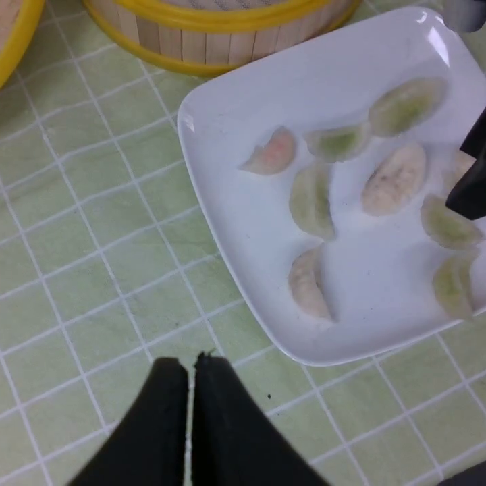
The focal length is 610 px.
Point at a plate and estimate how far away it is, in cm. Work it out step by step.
Position in the image: (310, 88)
Edges: (306, 42), (419, 337)
Apparent size = sqrt((419 - 306)^2 + (337 - 42)^2) = 316 px
Real size: about 23.7 cm
Distance = focal length * real size / apparent size = 610 * 23.7 / 316 = 45.8 cm
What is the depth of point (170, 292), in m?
0.445
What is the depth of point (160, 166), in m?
0.472
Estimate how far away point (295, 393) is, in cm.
42.4
